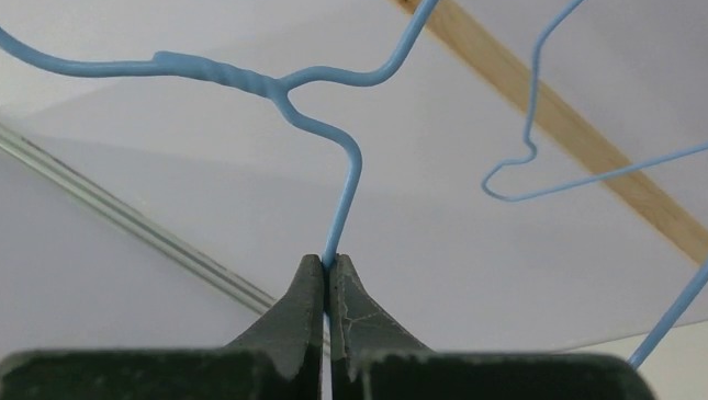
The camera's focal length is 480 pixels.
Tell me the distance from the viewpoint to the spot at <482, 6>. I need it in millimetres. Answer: Somewhere near 404 mm.
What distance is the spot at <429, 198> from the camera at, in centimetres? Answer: Approximately 58.4 cm.
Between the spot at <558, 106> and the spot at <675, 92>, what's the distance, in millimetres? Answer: 151 mm
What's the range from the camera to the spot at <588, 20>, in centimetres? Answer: Maybe 38.5 cm.
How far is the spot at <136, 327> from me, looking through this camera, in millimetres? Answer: Roughly 785 mm.
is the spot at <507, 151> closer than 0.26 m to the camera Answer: no
